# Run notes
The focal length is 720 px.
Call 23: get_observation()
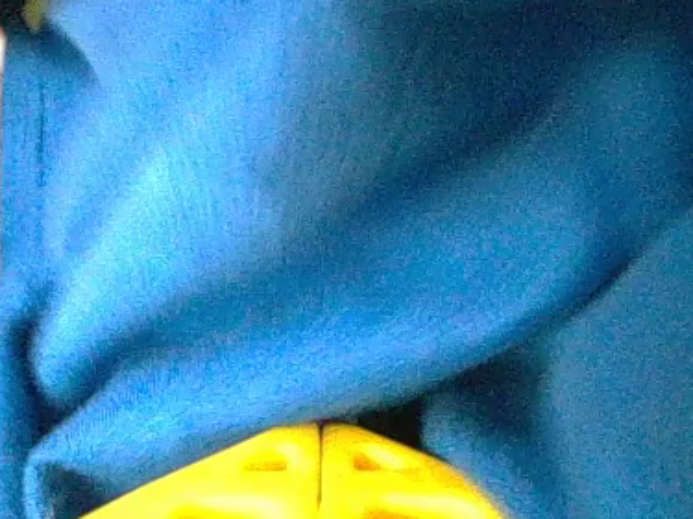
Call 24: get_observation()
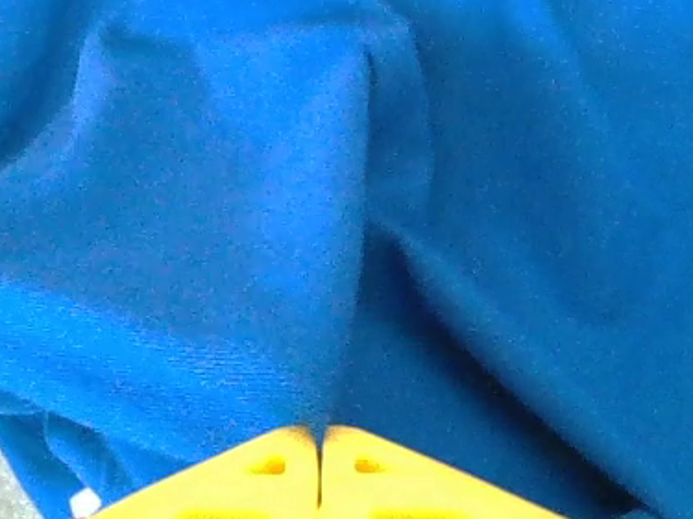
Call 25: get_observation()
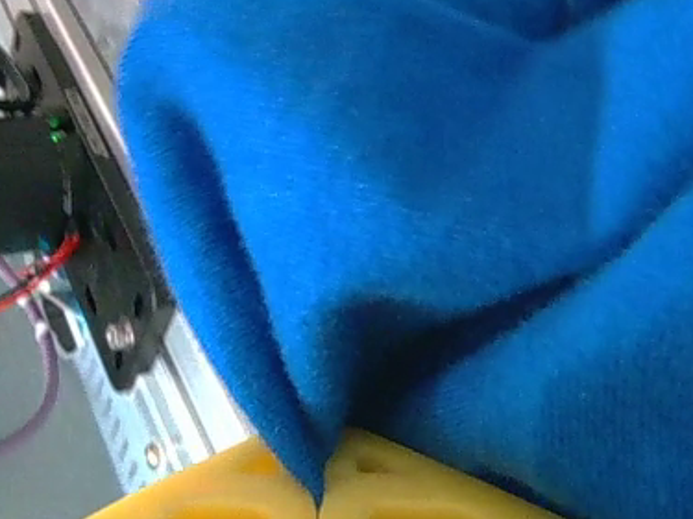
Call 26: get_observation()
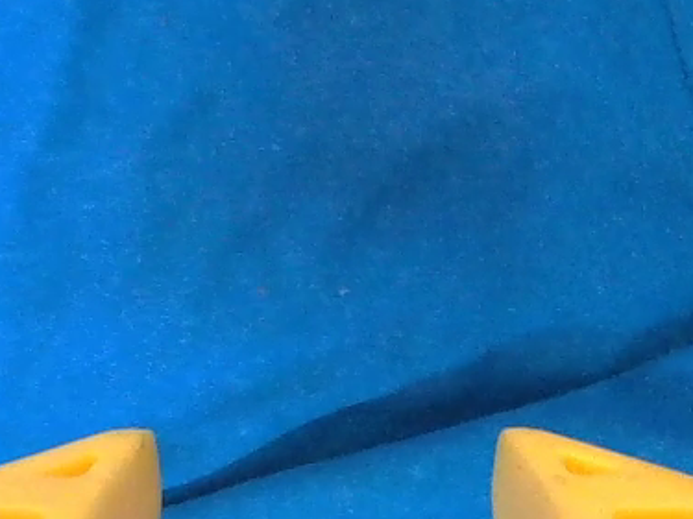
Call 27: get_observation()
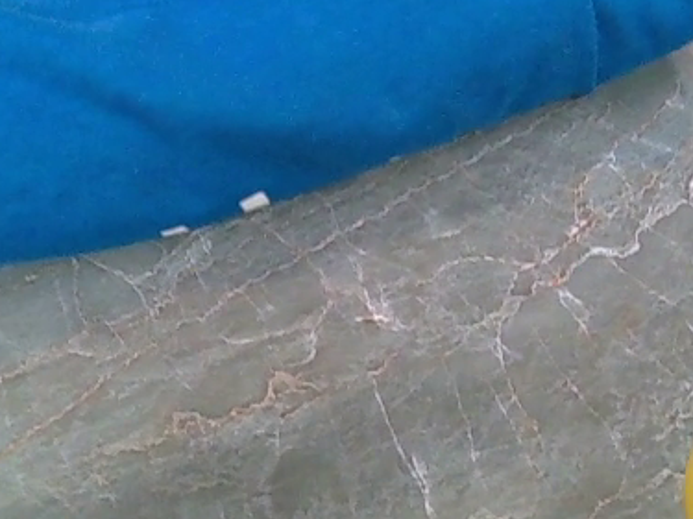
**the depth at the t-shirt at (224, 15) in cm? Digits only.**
16.8

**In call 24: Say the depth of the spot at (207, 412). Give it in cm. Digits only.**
12.0

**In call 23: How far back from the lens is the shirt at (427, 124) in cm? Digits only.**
7.4

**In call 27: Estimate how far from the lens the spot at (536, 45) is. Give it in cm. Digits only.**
17.8

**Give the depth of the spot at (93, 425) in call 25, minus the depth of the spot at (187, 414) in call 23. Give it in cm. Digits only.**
27.3

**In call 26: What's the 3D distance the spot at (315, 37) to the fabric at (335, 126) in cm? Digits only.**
1.7

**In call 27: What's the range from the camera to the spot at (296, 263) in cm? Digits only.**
18.5

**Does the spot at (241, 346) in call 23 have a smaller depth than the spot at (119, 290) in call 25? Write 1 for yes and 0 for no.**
1

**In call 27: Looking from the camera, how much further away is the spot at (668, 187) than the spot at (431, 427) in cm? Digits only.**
2.9

